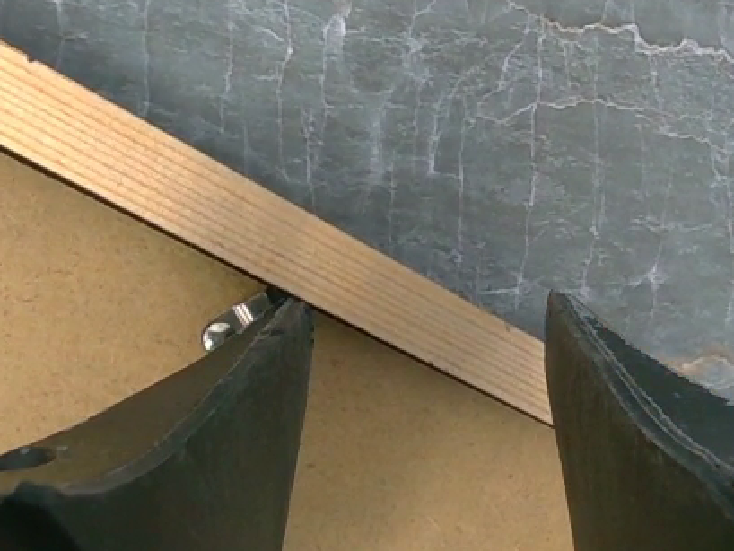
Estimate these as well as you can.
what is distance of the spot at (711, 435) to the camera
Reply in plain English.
Measured from the camera, the spot at (711, 435) is 7.9 centimetres away.
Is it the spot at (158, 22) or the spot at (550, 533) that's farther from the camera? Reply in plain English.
For the spot at (158, 22) versus the spot at (550, 533), the deeper object is the spot at (550, 533).
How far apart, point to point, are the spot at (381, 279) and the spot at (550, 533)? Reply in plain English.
distance from the spot at (381, 279) to the spot at (550, 533) is roughly 8.1 centimetres
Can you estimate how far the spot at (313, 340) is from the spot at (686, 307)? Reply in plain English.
The vector from the spot at (686, 307) to the spot at (313, 340) has a length of 10.2 centimetres.
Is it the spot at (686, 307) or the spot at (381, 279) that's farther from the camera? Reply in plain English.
Comparing the spot at (381, 279) and the spot at (686, 307), the more distant object is the spot at (686, 307).
